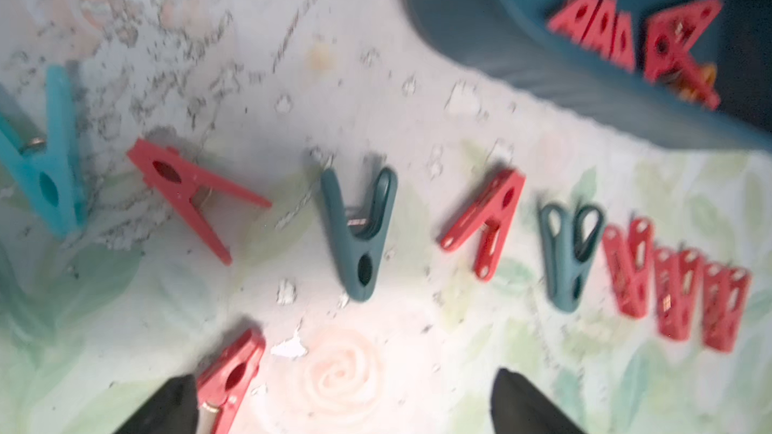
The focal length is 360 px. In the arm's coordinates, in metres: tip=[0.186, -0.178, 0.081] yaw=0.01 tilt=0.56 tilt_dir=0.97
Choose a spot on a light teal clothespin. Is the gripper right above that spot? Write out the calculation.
Light teal clothespin: at (40, 161)
Going straight down, the gripper lands at: (291, 288)
Gap right in the picture ≈ -0.088 m
Gap up in the picture ≈ 0.053 m
Picture right, in the arm's axes = (cos(yaw), sin(yaw)) = (cos(0.01), sin(0.01)) = (1.000, 0.010)
Picture up, in the arm's axes = (-sin(yaw), cos(yaw)) = (-0.010, 1.000)
Move = gap right * picture right + gap up * picture up = -0.088 * (1.000, 0.010) + 0.053 * (-0.010, 1.000) = (-0.089, 0.052) m
Goal = tip + move = (0.186, -0.178) + (-0.089, 0.052) = (0.097, -0.126) m
Distance to move = sqrt((-0.089)^2 + 0.052^2) = 0.103 m
Lined up (within 0.02 m)? 0.103 >= 0.02, so no
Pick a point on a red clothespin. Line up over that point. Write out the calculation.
Red clothespin: at (173, 174)
Going straight down, the gripper lands at: (291, 288)
Gap right in the picture ≈ -0.048 m
Gap up in the picture ≈ 0.047 m
Picture right, in the arm's axes = (cos(yaw), sin(yaw)) = (cos(0.01), sin(0.01)) = (1.000, 0.010)
Picture up, in the arm's axes = (-sin(yaw), cos(yaw)) = (-0.010, 1.000)
Move = gap right * picture right + gap up * picture up = -0.048 * (1.000, 0.010) + 0.047 * (-0.010, 1.000) = (-0.048, 0.047) m
Goal = tip + move = (0.186, -0.178) + (-0.048, 0.047) = (0.138, -0.131) m
Distance to move = sqrt((-0.048)^2 + 0.047^2) = 0.067 m
Already lined up (within 0.02 m)? 0.067 >= 0.02, so no
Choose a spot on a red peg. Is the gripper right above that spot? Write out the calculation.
Red peg: at (726, 280)
Going straight down, the gripper lands at: (291, 288)
Gap right in the picture ≈ 0.295 m
Gap up in the picture ≈ -0.023 m, ignoring height (the point only appears above the landing spot because of the viewpoint)
Picture right, in the arm's axes = (cos(yaw), sin(yaw)) = (cos(0.01), sin(0.01)) = (1.000, 0.010)
Picture up, in the arm's axes = (-sin(yaw), cos(yaw)) = (-0.010, 1.000)
Move = gap right * picture right + gap up * picture up = 0.295 * (1.000, 0.010) + (-0.023) * (-0.010, 1.000) = (0.295, -0.020) m
Goal = tip + move = (0.186, -0.178) + (0.295, -0.020) = (0.481, -0.198) m
Distance to move = sqrt(0.295^2 + (-0.020)^2) = 0.296 m
Lined up (within 0.02 m)? 0.296 >= 0.02, so no
